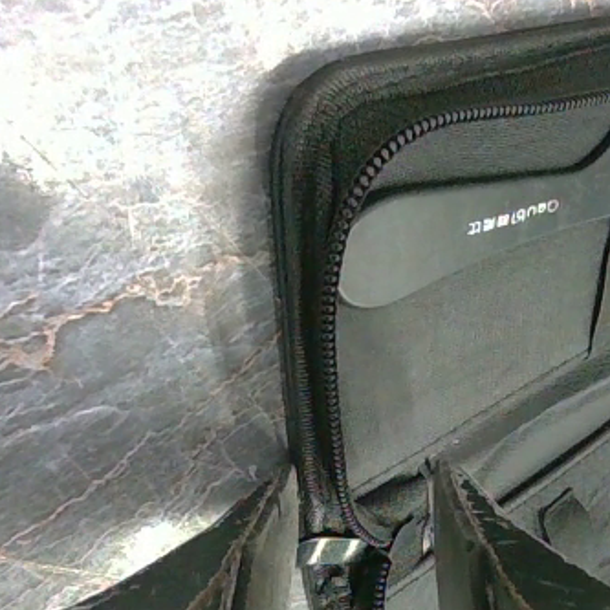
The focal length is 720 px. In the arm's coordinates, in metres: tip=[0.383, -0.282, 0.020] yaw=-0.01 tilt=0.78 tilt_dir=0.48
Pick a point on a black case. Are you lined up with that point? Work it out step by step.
Black case: at (473, 189)
Spot straight below the gripper: (349, 468)
Error right in the picture ≈ 0.028 m
Error up in the picture ≈ 0.054 m
Picture right, in the arm's axes = (cos(yaw), sin(yaw)) = (cos(-0.01), sin(-0.01)) = (1.000, -0.010)
Picture up, in the arm's axes = (-sin(yaw), cos(yaw)) = (0.010, 1.000)
Move = error right * picture right + error up * picture up = 0.028 * (1.000, -0.010) + 0.054 * (0.010, 1.000) = (0.029, 0.054) m
Goal = tip + move = (0.383, -0.282) + (0.029, 0.054) = (0.412, -0.228) m
Length of the move = sqrt(0.029^2 + 0.054^2) = 0.061 m
Lined up (within 0.02 m)? 0.061 >= 0.02, so no
